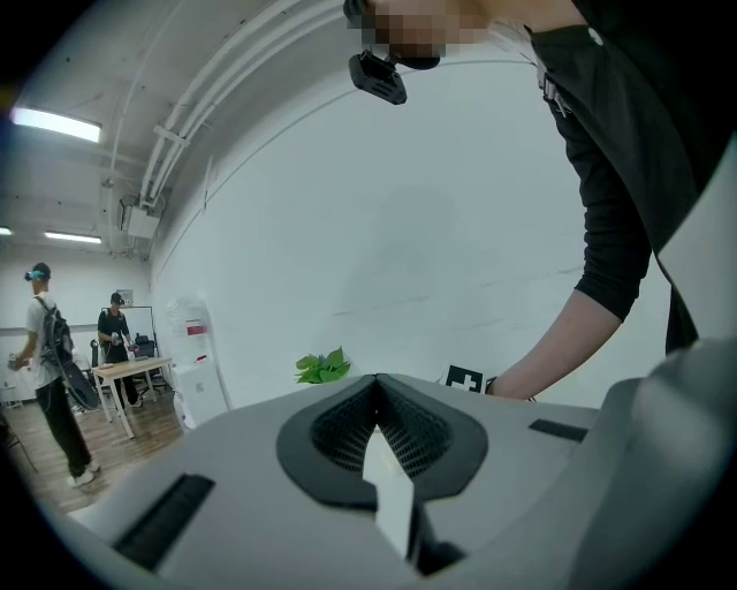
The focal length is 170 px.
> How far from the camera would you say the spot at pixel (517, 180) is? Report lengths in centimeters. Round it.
40 centimeters.
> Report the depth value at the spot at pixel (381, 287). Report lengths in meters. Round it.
0.55 meters.
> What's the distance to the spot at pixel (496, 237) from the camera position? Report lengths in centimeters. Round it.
43 centimeters.
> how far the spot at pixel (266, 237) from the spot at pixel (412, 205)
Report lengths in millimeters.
660 millimeters.
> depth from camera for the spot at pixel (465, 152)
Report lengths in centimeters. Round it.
45 centimeters.
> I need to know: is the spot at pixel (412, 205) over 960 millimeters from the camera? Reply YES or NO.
NO.
